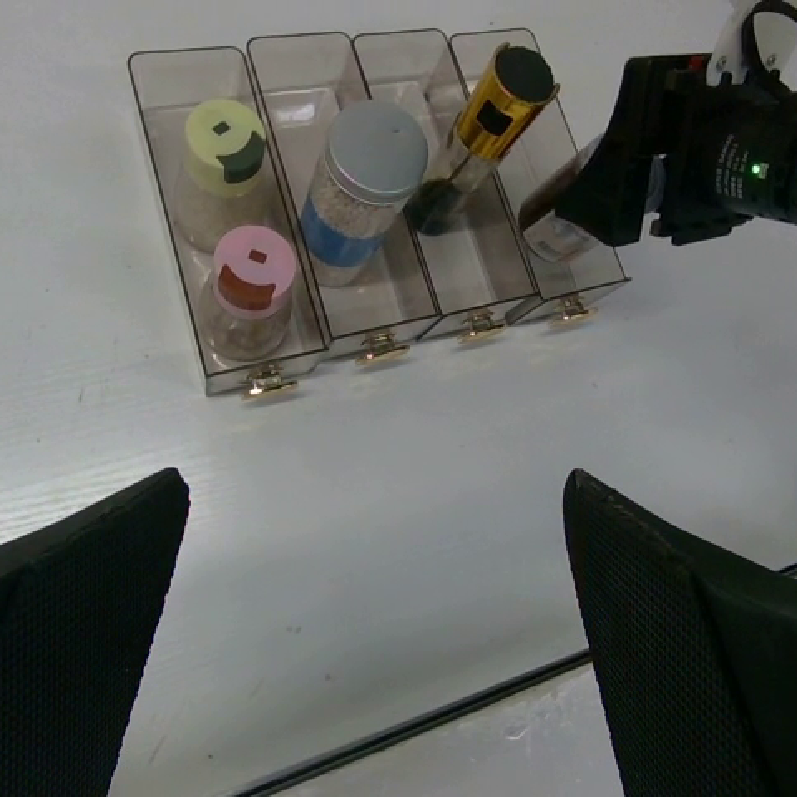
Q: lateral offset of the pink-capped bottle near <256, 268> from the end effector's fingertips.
7.6 centimetres to the left
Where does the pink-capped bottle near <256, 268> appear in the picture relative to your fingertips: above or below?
above
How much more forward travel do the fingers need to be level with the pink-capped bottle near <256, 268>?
~21.4 centimetres
